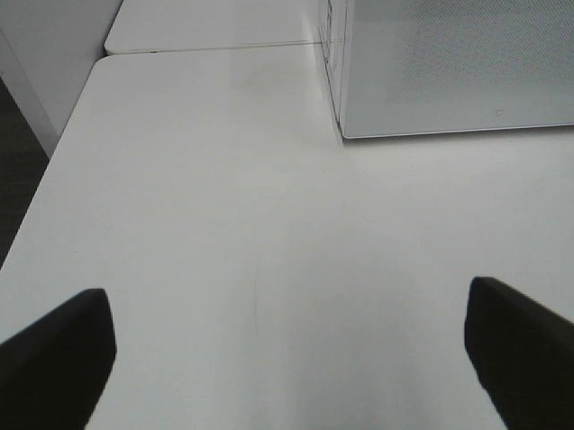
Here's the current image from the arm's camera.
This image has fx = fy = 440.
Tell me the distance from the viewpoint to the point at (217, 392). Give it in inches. 14.2 inches
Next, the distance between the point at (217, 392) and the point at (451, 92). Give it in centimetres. 37.9 centimetres
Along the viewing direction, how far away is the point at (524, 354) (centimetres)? 9.6 centimetres
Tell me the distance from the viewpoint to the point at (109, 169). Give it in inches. 20.8 inches
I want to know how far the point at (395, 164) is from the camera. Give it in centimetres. 51.5 centimetres
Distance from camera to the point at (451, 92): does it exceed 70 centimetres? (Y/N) N
